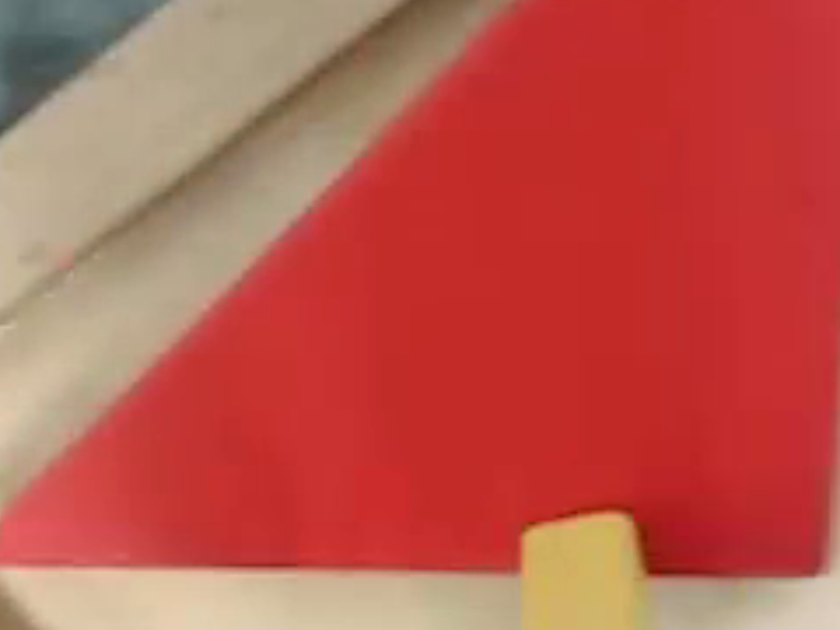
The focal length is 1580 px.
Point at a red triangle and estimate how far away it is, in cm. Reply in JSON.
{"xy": [579, 281], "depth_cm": 11.9}
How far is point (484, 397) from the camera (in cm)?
12.2
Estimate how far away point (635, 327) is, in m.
0.121
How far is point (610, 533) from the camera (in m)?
0.121
